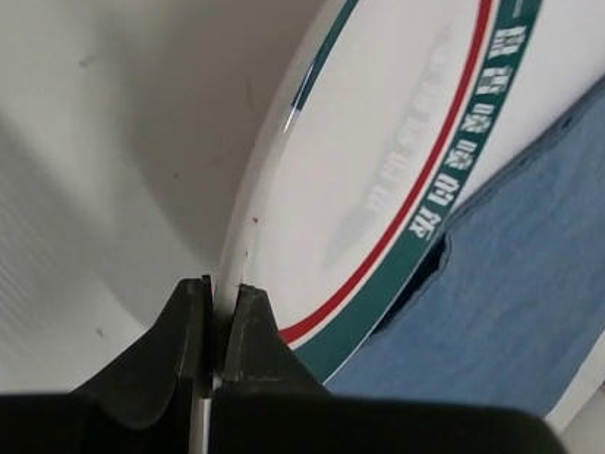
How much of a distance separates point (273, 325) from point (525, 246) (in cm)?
33.3

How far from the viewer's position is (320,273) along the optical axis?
233mm

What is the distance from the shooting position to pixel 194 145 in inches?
6.88

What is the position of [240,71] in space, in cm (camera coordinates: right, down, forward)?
(-1.9, -4.7, 17.3)

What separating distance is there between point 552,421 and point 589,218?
20.14 inches

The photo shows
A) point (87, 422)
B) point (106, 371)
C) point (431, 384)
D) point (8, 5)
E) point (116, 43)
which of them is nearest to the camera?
point (87, 422)

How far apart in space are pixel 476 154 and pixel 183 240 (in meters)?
0.150

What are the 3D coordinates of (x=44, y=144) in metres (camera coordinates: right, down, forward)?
(-0.065, -0.021, 0.140)

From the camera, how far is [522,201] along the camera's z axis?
366 millimetres

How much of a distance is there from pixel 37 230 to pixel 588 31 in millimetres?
306

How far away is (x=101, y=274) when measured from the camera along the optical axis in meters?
0.175

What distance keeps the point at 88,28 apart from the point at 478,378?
414 millimetres

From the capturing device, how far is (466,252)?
347 millimetres

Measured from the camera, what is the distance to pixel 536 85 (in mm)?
316

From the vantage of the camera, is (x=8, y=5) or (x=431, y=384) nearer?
(x=8, y=5)

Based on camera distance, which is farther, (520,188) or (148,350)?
(520,188)

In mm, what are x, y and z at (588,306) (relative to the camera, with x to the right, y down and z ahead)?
(285, 80, 605)

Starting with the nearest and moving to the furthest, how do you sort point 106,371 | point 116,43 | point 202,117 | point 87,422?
point 87,422 → point 106,371 → point 116,43 → point 202,117

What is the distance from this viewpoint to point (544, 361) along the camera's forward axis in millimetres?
587

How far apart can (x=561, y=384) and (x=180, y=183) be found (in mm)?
651

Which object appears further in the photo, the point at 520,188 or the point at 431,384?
the point at 431,384

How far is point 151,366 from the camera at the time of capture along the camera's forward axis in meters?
0.089

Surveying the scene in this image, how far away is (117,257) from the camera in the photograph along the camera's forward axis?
0.176 meters
